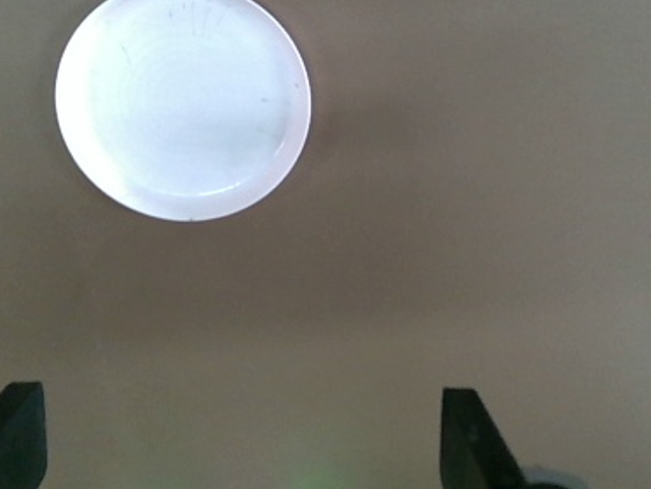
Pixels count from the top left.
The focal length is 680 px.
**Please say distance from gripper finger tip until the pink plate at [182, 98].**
36.8 cm

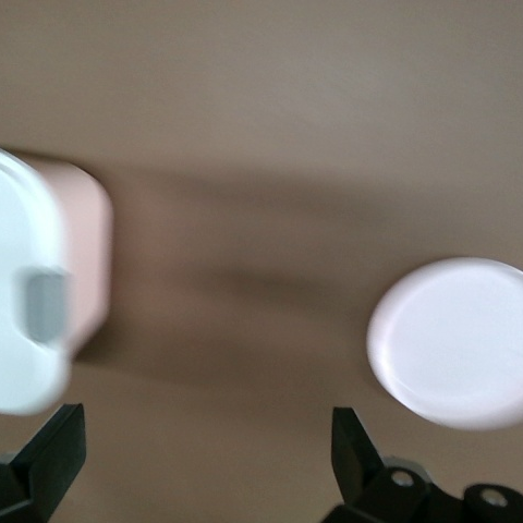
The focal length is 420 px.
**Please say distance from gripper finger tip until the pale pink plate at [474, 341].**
38.6 cm

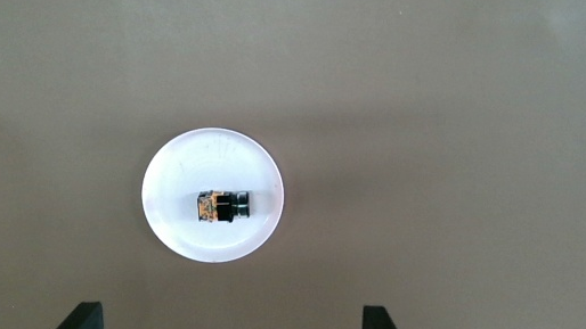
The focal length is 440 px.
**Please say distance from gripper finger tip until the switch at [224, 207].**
40.8 cm

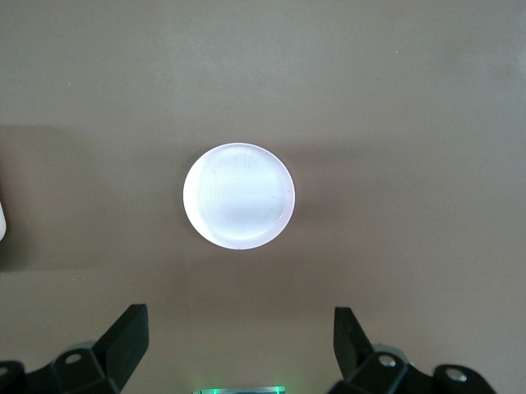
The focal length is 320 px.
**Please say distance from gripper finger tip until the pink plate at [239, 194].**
38.8 cm

